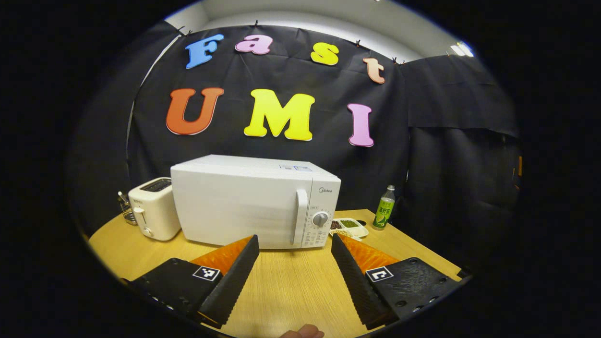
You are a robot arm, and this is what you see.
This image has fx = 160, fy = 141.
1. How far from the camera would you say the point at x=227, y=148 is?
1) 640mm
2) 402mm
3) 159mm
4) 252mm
1) 640mm
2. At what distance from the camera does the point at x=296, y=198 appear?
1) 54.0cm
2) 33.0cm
2) 33.0cm
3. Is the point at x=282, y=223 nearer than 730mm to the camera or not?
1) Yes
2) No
1) Yes
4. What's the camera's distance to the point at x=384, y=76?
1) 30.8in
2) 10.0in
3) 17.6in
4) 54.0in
1) 30.8in
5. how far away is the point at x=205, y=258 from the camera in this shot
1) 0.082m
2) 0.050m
1) 0.082m
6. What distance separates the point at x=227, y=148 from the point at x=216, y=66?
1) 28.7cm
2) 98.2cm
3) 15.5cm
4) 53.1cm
4) 53.1cm
